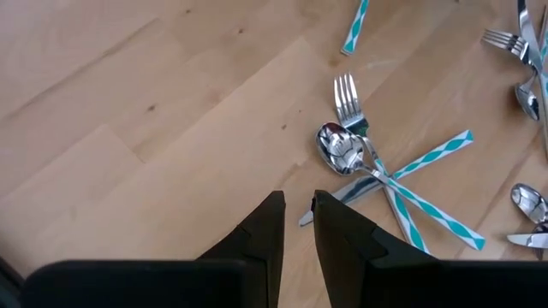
A person stands in front of the camera, facing it. Which of their hands, left or right, is farther from the patterned handle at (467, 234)?
right
Would nudging the camera leftward bring the patterned handle closer to the middle of the view?
no
